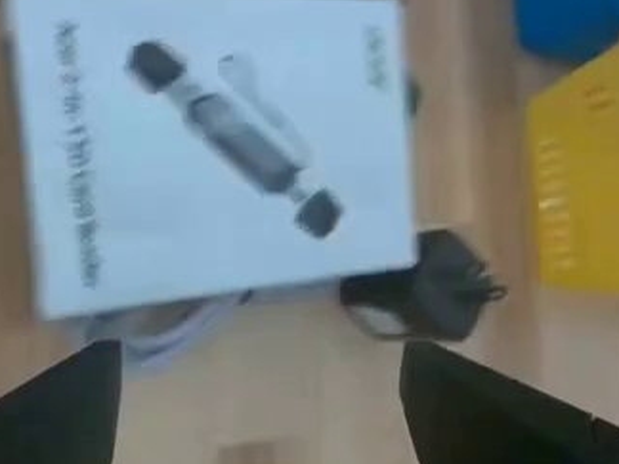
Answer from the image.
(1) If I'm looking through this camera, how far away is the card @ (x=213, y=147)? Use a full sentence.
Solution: In this image, the depth of the card @ (x=213, y=147) is roughly 17.2 cm.
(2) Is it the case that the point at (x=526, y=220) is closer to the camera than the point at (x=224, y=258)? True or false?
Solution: false
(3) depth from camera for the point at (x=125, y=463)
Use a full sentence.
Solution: The range from the camera to the point at (x=125, y=463) is 18.4 cm.
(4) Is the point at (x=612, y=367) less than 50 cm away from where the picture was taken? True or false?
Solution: true
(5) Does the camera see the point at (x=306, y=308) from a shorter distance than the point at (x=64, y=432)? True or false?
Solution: false
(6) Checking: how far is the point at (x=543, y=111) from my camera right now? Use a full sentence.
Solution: The photo places the point at (x=543, y=111) at a depth of 31.1 cm.
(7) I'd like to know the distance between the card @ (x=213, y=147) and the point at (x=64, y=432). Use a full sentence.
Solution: Taking depth into account, the card @ (x=213, y=147) and the point at (x=64, y=432) are 11.2 cm apart.
